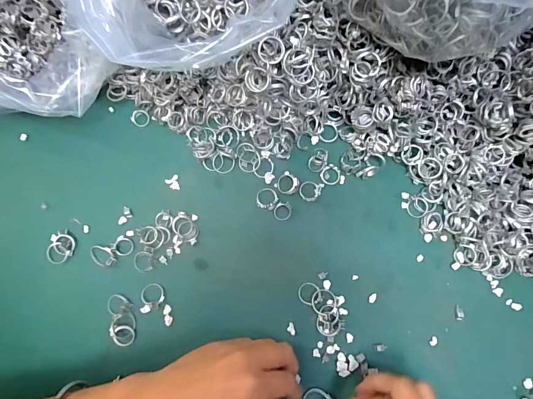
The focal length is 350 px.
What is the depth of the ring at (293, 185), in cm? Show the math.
Edge pixels: (288, 171), (288, 194)
Real size ~ 2.4 cm
Apparent size = 194 - 171 = 23 px
Distance = focal length * real size / apparent size = 350 * 2.4 / 23 = 36.5 cm
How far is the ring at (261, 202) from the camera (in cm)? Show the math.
Edge pixels: (269, 187), (269, 210)
Real size ~ 2.3 cm
Apparent size = 210 - 187 = 23 px
Distance = focal length * real size / apparent size = 350 * 2.3 / 23 = 35.0 cm
